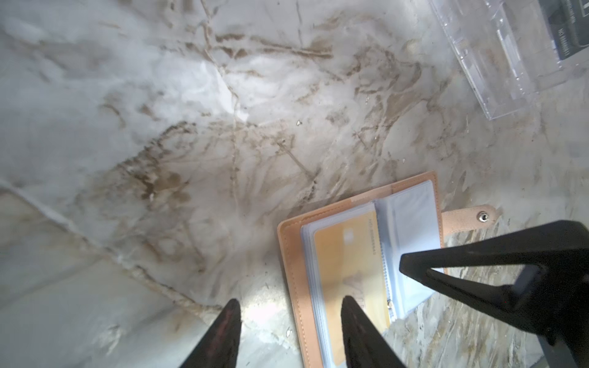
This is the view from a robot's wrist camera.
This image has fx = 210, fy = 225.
would 6.8 centimetres of forward travel leave the gripper short of the round metal snap stud at (484, 217) Answer: Yes.
For the next grasp on the round metal snap stud at (484, 217), shift left or shift right? Answer: Right.
